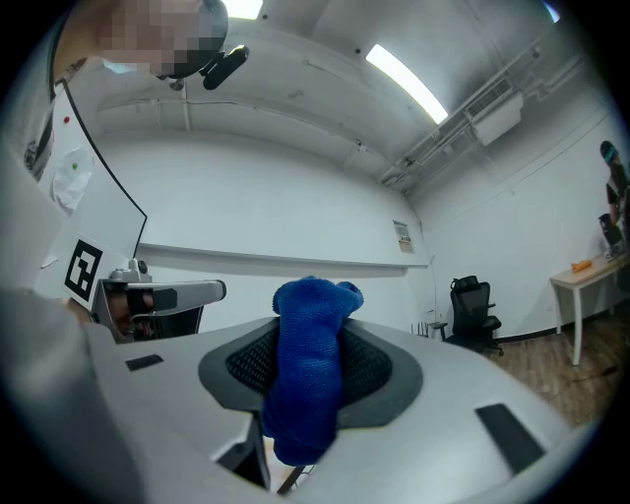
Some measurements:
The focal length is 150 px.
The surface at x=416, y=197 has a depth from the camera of 260.7 centimeters.
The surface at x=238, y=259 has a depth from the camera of 124.5 centimeters.
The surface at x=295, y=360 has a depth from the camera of 7.7 centimeters.
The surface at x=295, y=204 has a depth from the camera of 153.3 centimeters.
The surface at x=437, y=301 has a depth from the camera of 208.1 centimeters.
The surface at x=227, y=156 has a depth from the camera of 140.0 centimeters.
